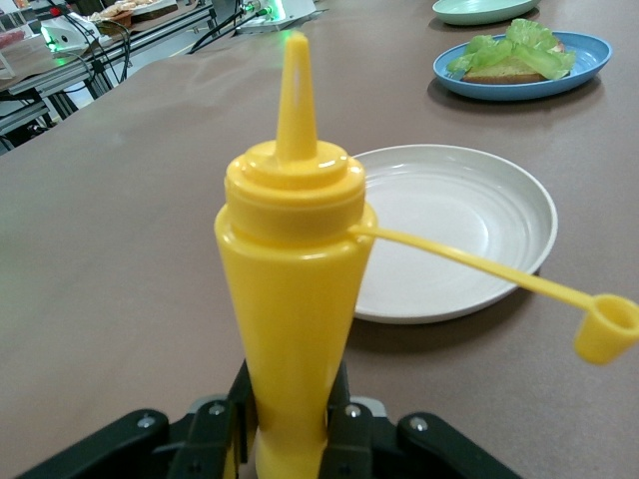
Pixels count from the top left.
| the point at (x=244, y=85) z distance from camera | 0.68 m |
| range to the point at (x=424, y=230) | 0.30 m |
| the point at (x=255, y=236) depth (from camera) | 0.09 m |
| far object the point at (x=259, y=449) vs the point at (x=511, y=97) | the point at (x=511, y=97) |
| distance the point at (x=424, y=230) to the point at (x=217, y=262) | 0.17 m |
